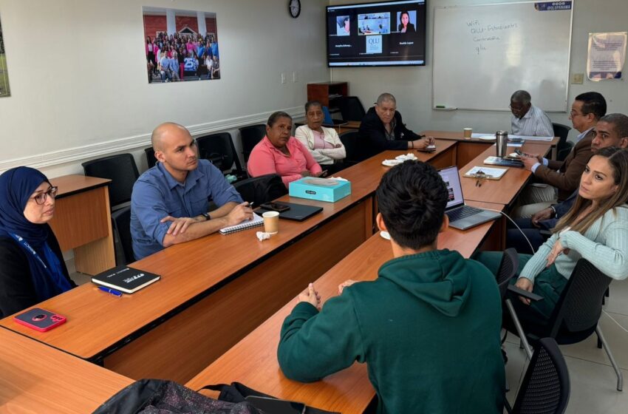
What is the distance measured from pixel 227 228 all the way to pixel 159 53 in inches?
119

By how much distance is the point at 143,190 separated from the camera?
275cm

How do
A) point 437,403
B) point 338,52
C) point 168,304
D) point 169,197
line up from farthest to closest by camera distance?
1. point 338,52
2. point 169,197
3. point 168,304
4. point 437,403

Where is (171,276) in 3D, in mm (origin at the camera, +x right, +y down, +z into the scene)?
(-623, 306, 2238)

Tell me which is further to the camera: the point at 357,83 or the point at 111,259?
the point at 357,83

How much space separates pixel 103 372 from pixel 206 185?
169 cm

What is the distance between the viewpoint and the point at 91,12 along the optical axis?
443 centimetres

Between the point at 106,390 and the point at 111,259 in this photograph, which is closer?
the point at 106,390

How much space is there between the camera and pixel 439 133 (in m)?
6.30

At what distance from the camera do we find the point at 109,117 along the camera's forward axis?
185 inches

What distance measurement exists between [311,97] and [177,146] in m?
4.84

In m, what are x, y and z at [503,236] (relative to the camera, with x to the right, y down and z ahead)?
(1.31, 0.21, 3.53)

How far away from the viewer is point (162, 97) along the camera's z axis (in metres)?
5.18

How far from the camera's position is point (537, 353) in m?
1.44

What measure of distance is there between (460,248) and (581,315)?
1.97 ft

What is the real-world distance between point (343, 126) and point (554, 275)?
194 inches

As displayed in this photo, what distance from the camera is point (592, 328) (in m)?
2.33

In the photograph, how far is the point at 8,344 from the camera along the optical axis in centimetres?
171

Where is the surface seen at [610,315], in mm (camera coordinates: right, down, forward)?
(1944, 709, 3348)

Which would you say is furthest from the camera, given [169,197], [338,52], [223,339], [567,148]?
[338,52]

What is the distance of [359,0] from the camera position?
750 cm

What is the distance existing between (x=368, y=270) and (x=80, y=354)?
1188mm

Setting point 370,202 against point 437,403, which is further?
point 370,202
